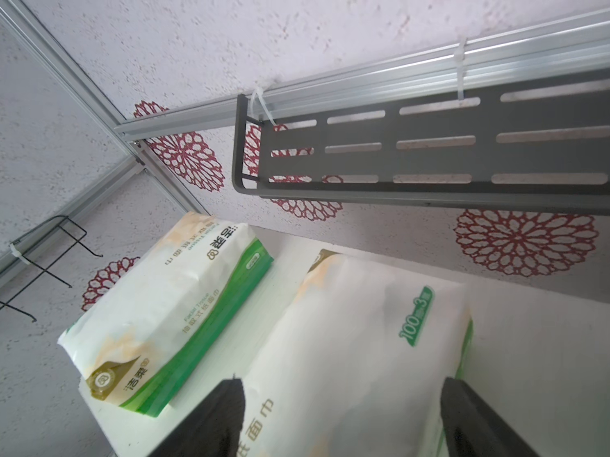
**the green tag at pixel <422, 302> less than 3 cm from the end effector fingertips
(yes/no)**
No

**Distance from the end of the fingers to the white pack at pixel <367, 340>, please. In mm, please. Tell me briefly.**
From the end effector fingertips to the white pack at pixel <367, 340> it is 28 mm.

